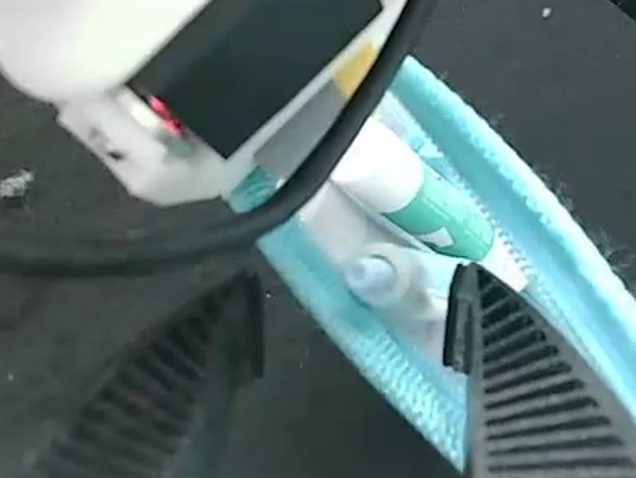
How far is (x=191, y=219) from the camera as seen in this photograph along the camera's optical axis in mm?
285

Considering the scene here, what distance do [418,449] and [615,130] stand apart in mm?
204

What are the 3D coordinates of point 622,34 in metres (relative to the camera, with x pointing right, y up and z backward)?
(0.175, 0.117, -0.415)

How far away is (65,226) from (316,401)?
0.111 meters

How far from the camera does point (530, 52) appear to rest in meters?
0.388

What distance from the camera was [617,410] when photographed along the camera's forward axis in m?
0.097

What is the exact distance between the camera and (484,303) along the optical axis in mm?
119

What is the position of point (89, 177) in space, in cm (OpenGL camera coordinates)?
(-8.8, 2.4, -28.4)

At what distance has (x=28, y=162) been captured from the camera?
280mm

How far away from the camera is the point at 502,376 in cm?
10.3

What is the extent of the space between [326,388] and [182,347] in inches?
6.39

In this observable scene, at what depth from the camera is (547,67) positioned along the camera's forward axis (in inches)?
15.13

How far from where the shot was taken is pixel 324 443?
256 mm

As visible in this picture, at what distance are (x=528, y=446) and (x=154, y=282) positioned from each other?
19.5 centimetres

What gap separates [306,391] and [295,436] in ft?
0.052

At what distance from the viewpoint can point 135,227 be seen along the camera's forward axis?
10.92 inches

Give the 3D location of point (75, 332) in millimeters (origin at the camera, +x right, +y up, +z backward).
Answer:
(-82, -31, -252)
